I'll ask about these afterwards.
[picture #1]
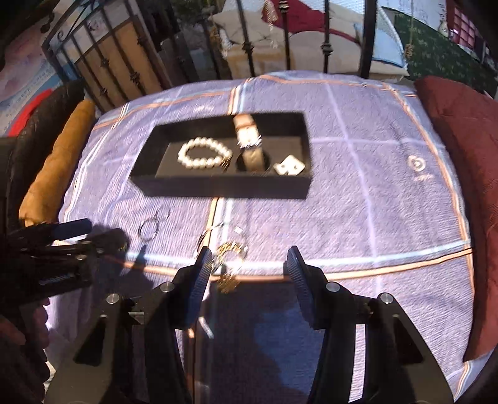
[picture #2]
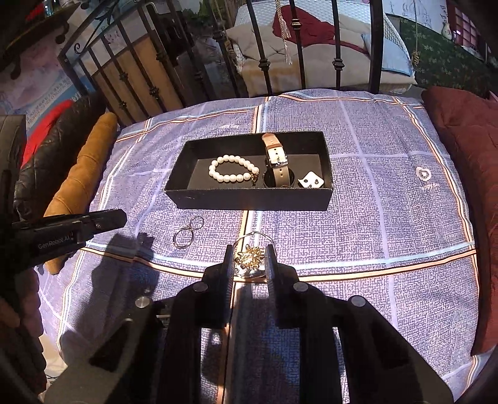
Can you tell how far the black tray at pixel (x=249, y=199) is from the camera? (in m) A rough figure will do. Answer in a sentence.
Along the camera's viewing axis, the black tray at pixel (x=249, y=199) is 0.21 m out.
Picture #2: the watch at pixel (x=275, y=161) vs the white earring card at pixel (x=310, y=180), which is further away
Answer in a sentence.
Between the watch at pixel (x=275, y=161) and the white earring card at pixel (x=310, y=180), the object deeper in the scene is the white earring card.
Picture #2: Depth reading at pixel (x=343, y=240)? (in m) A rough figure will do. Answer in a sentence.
Looking through the camera, pixel (x=343, y=240) is about 0.18 m away.
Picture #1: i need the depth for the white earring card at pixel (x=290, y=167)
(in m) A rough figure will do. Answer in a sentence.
The z-distance from the camera to the white earring card at pixel (x=290, y=167) is 0.21 m.
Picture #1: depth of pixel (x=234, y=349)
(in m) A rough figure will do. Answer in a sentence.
Pixel (x=234, y=349) appears at a camera distance of 0.12 m.
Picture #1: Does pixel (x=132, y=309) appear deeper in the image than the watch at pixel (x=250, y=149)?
no
